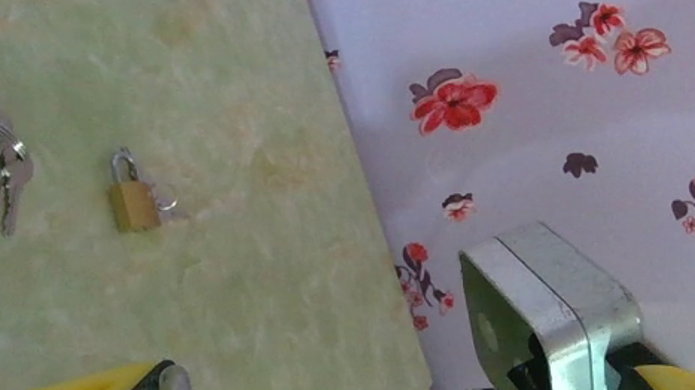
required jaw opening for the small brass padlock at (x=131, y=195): 2 cm
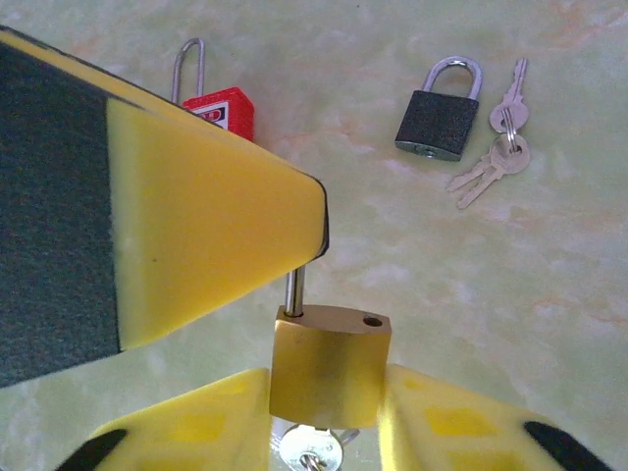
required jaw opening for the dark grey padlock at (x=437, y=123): 3 cm
